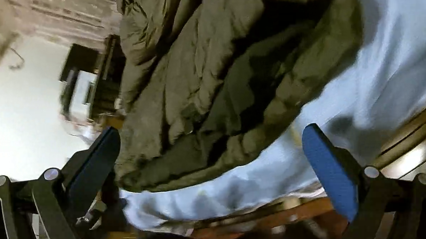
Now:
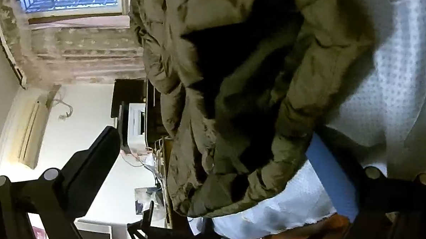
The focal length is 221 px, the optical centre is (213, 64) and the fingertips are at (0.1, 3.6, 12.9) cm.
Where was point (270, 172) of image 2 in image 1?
[254, 137]
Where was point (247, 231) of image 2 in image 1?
[198, 208]
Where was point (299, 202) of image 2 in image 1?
[267, 171]
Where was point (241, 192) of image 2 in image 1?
[216, 157]
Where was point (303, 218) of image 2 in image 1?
[261, 194]
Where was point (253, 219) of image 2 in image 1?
[211, 192]
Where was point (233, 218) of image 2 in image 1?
[187, 192]
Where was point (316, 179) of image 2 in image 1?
[289, 148]
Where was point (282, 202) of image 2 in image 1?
[251, 171]
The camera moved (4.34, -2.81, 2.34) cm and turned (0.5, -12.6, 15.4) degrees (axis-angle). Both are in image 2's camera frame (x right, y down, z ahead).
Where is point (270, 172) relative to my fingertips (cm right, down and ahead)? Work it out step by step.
Match in image 1: (254, 137)
Lens distortion: large, but it has little effect on this depth
Corrected for the turn = (254, 137) rotated by (-0.5, 12.6, -15.4) degrees = (327, 124)
Disparity in x = 327 - 270 = 57 px
Pixels from centre = 327 - 213 = 114 px
Depth = (focal length × move right - pixels from centre × move ahead) / disparity = (221 × 4.34 - 114 × 2.34) / 57 = (959.14 - 266.76) / 57 = 692.38 / 57 = 12.1 cm
Right of the camera ≈ 3.6 cm
Down from the camera ≈ 6.7 cm
From the fingertips = (right, down, depth) - fingertips = (3.6, 6.7, 12.1) - (0.1, 3.6, 12.9) = (3.5, 3.1, -0.8) cm
If I closed now, would that point be between the fingertips? no
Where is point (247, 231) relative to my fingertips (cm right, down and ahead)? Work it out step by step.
Match in image 1: (198, 208)
Lens distortion: too large to triangulate
Depth ≈ 23.4 cm
Right of the camera ≈ 4.7 cm
Down from the camera ≈ 22.8 cm
From the fingertips = (right, down, depth) - fingertips = (4.7, 22.8, 23.4) - (0.1, 3.6, 12.9) = (4.6, 19.2, 10.5) cm
If I closed now, would that point be between the fingertips? no
